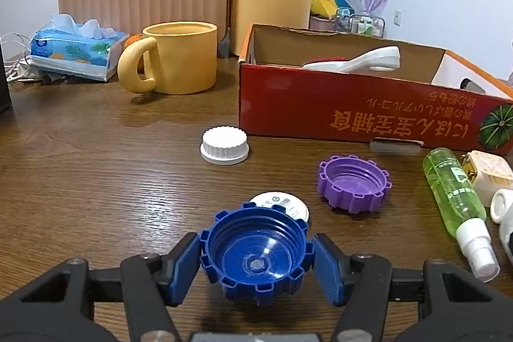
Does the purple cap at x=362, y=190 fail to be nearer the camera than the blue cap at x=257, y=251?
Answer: yes
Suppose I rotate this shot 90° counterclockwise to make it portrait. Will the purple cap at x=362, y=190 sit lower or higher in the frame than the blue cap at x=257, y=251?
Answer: higher
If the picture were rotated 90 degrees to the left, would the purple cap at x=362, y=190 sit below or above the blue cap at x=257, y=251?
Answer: above
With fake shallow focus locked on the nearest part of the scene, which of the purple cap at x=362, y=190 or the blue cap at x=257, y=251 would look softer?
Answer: the purple cap
